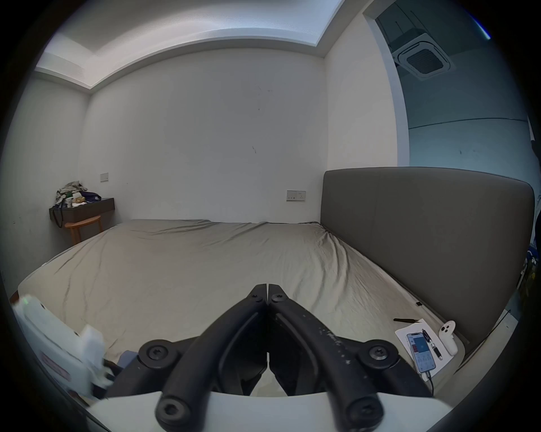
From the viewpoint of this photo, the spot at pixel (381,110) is 2.1 feet away.
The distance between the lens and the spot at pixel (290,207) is 4.8 feet.
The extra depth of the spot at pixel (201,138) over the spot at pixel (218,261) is 1.6 feet.
